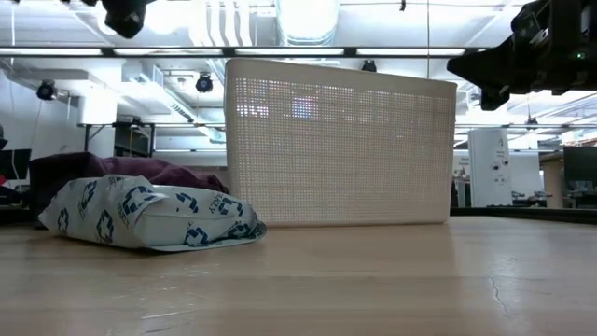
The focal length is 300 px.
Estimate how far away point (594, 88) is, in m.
0.367
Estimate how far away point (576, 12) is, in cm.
29.8
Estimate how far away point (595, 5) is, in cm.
36.8
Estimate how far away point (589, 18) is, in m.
0.374
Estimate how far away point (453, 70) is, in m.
0.406
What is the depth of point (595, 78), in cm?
35.5
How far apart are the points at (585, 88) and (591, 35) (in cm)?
7.4
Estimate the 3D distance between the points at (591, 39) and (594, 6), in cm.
3.8
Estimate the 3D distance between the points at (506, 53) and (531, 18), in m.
0.058
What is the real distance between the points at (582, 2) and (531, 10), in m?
0.074
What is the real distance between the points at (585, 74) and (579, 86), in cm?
2.2
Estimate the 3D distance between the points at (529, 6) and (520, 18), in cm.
2.8
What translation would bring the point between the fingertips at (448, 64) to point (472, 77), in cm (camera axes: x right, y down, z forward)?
2.9, 1.9, -0.5
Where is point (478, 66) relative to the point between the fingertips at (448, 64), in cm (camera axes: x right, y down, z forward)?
2.7, 1.0, -2.2
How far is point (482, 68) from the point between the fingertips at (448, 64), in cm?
4.2
